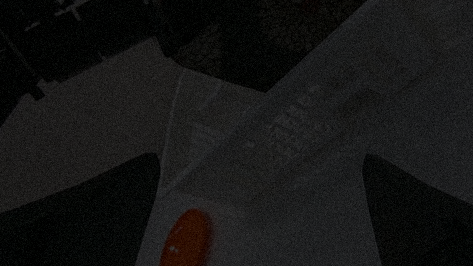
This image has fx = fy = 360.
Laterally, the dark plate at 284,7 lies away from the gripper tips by 1.7 centimeters to the right.
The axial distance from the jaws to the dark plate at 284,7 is 31.2 centimeters.
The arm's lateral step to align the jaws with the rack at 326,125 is 7.4 centimeters to the right.
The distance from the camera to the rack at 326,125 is 47.5 centimeters.
